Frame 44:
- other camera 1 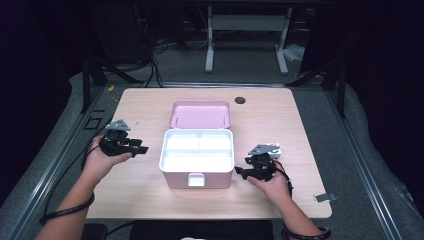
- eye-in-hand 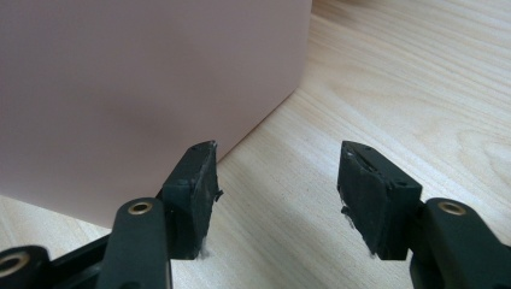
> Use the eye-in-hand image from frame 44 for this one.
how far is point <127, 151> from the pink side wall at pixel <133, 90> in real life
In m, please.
0.024 m.
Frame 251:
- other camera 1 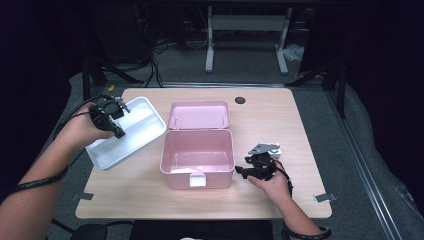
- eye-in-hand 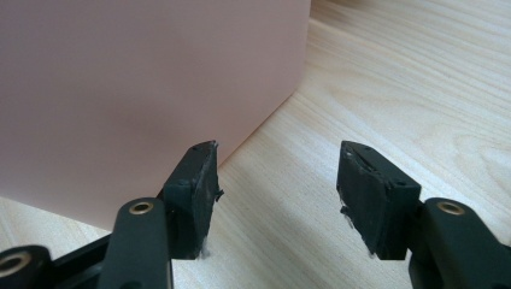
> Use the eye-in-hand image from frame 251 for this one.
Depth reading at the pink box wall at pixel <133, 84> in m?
0.079 m.
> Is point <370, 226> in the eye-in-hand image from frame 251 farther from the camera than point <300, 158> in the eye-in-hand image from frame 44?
No.
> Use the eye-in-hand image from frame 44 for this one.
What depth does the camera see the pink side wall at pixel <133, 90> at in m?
0.078 m.
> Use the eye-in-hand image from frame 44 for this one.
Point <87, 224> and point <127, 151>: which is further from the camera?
Point <87, 224>.
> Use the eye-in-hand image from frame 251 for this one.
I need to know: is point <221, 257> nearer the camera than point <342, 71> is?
Yes.
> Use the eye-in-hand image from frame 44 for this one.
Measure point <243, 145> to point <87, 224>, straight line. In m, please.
0.094 m.
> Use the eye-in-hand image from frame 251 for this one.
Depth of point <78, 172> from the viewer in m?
0.083 m.
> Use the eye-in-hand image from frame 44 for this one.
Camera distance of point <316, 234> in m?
0.127 m.
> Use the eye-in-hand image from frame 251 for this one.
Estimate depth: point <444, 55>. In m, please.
0.178 m.
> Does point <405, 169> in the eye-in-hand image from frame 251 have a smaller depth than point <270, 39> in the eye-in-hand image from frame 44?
No.
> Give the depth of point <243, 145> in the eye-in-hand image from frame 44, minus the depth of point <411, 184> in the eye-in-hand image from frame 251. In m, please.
0.087 m.
